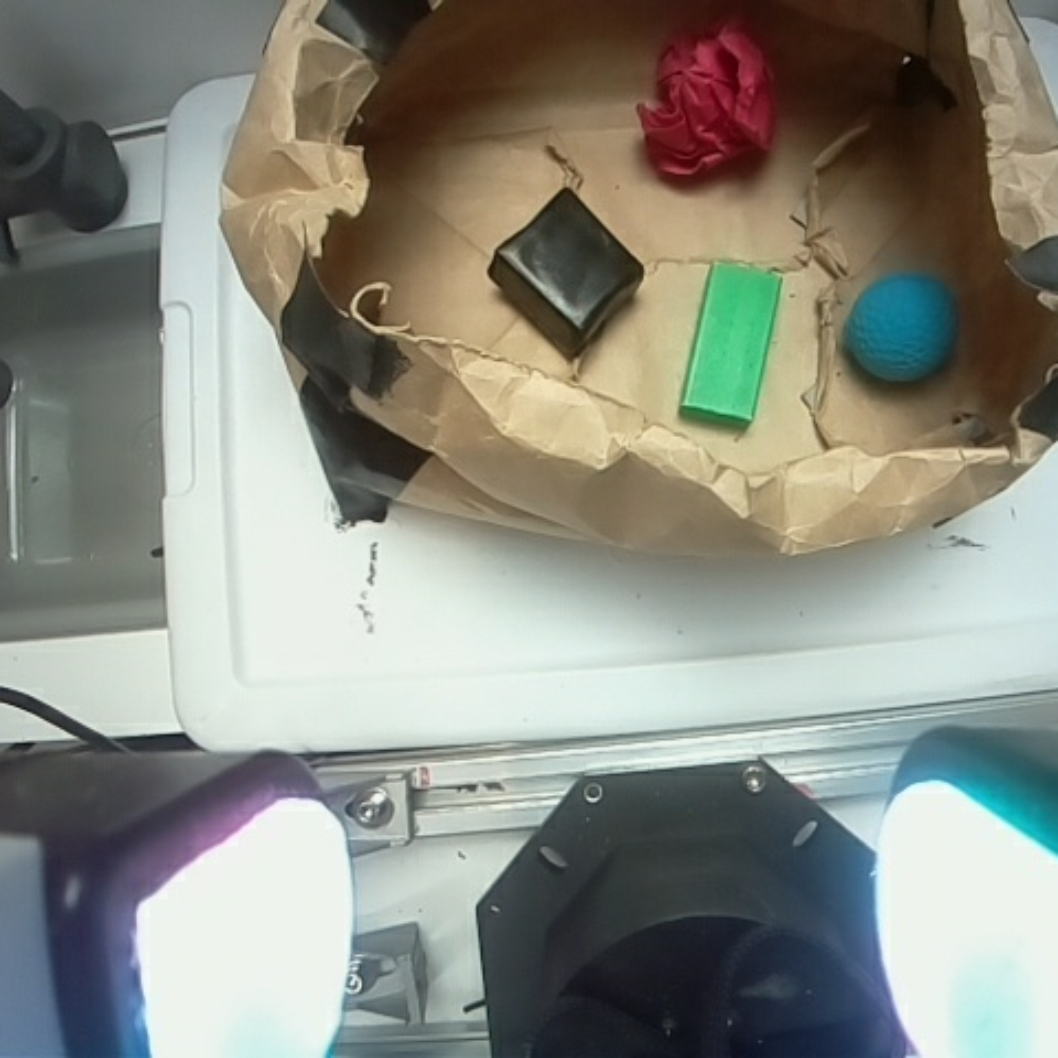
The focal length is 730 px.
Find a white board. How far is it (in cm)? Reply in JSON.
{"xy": [668, 605], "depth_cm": 29.5}
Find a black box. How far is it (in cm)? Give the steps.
Location: (565, 270)
Edges: (524, 228), (608, 318)
Size in the image = √((608 - 524)² + (318 - 228)²) = 123 px
True size ≈ 4.8 cm
Distance from the camera = focal length × true size / size in the image = 730 × 4.8 / 123 = 28.5 cm
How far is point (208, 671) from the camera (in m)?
0.301
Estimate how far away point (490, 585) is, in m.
0.298
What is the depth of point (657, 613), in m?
0.295
